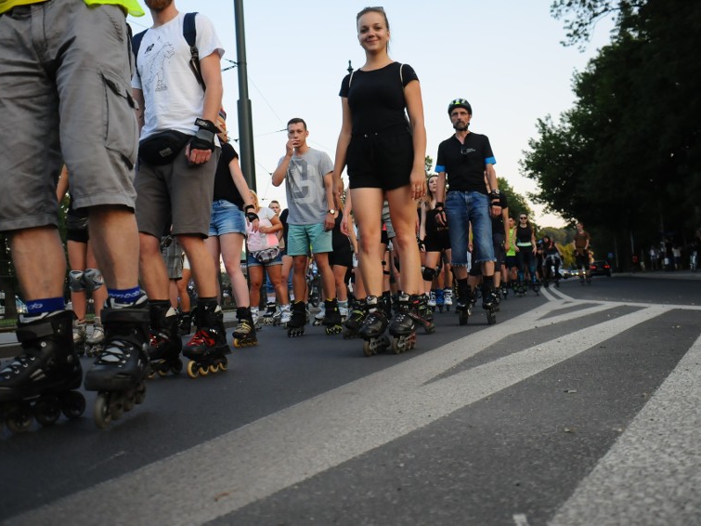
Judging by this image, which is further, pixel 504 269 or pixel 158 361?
pixel 504 269

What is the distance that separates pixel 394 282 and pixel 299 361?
890 cm

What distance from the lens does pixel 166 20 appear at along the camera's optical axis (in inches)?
193

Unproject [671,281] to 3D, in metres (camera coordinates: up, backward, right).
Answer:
(-0.51, -22.39, 9.05)

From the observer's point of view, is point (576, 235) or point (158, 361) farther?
point (576, 235)

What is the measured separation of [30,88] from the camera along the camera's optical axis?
10.3 ft

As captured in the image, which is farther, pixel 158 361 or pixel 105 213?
pixel 158 361

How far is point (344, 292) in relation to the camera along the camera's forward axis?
1108cm

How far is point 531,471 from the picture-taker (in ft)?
6.44

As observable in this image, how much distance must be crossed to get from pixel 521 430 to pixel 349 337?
17.1ft

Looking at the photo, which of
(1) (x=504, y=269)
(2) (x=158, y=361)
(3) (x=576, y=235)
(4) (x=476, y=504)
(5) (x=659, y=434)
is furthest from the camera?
(3) (x=576, y=235)

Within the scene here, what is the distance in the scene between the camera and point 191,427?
2.81 m

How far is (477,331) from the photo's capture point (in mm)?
6867

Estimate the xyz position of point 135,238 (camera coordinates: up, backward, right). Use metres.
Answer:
(0.10, -3.25, -0.89)

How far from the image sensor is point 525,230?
68.0 ft

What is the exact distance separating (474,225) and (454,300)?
11314mm

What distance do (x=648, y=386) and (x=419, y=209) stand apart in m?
8.98

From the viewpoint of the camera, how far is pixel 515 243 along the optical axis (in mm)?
20387

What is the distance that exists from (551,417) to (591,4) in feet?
96.5

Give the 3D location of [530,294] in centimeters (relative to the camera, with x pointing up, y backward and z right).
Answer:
(-76, -1942, 441)

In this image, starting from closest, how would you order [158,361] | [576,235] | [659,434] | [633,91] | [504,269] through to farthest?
[659,434] < [158,361] < [504,269] < [576,235] < [633,91]

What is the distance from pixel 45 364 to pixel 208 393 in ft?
3.21

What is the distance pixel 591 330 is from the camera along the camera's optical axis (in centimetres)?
602
